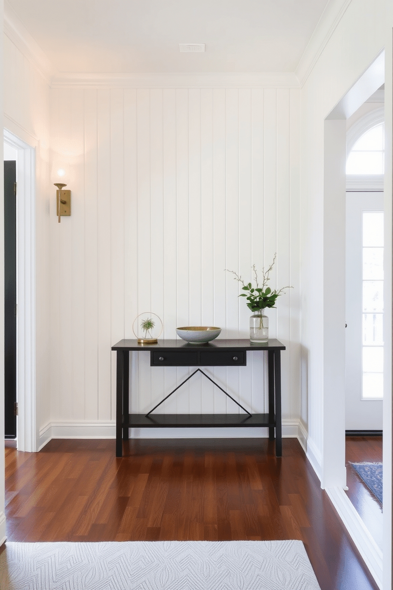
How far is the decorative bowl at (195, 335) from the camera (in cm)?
332.2
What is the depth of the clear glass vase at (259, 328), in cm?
341.8
